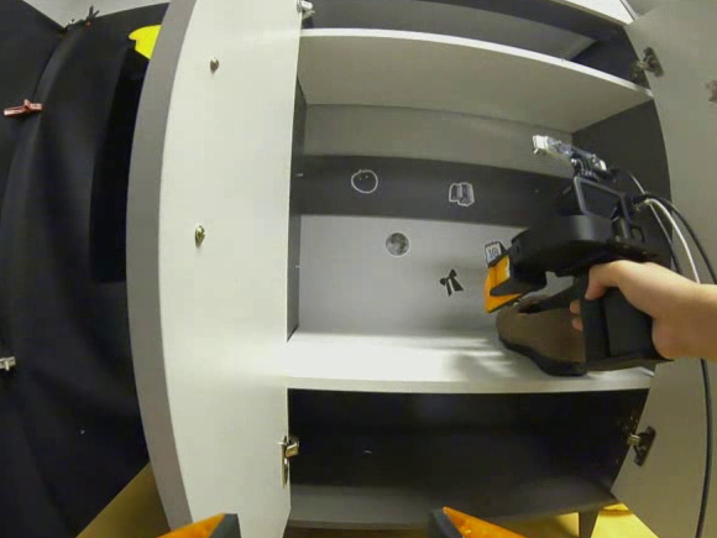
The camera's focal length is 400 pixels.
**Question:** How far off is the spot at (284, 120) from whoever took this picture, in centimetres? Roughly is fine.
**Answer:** About 36 centimetres from the camera.

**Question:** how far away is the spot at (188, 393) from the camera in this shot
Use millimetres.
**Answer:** 157 millimetres or so.

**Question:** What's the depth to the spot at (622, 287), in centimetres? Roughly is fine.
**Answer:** Estimated at 24 centimetres.

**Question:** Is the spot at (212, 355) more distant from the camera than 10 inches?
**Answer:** no

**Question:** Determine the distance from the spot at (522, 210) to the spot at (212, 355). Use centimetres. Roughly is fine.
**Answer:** Close to 65 centimetres.

